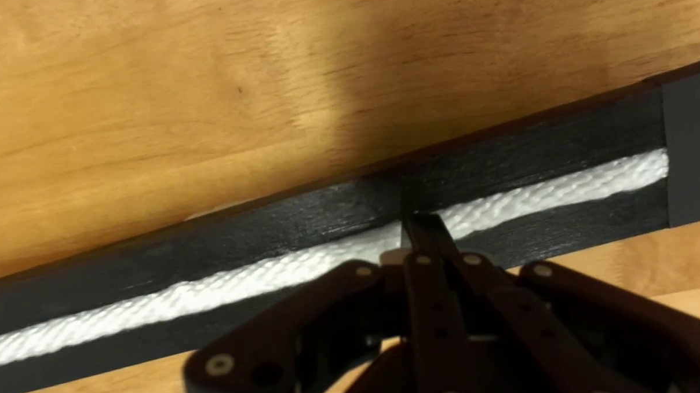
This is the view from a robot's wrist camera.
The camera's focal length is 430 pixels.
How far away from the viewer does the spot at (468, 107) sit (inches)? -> ~9.0 in
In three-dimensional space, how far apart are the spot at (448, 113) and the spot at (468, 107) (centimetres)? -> ~1.1 cm
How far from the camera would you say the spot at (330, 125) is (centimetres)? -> ~23.4 cm
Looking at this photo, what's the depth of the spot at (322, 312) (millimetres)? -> ~101 mm
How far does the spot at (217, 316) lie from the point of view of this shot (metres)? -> ~0.215 m
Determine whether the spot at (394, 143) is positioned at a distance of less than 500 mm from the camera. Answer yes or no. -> yes
